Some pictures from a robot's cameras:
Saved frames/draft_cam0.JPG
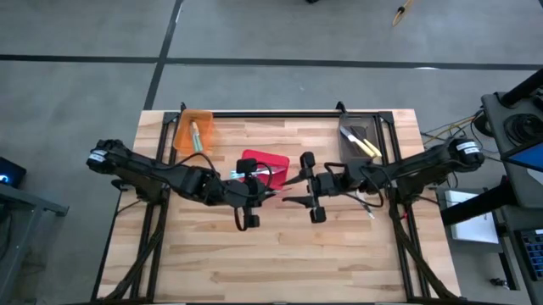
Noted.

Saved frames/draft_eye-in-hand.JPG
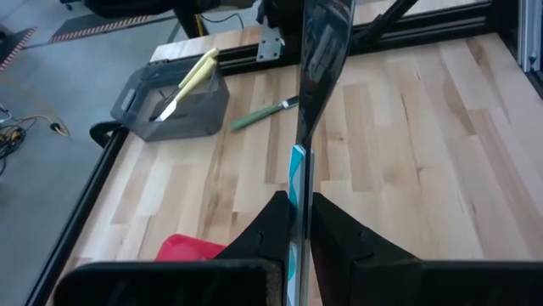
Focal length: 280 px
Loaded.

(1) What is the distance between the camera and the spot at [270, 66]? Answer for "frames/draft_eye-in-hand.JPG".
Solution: About 23 in.
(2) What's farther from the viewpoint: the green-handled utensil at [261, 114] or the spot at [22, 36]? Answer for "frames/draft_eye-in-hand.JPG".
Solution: My answer is the spot at [22, 36].
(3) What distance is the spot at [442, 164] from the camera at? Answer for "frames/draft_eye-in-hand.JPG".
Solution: Depth: 15 in.
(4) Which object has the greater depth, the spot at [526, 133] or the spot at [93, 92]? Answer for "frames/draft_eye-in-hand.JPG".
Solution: It would be the spot at [93, 92].
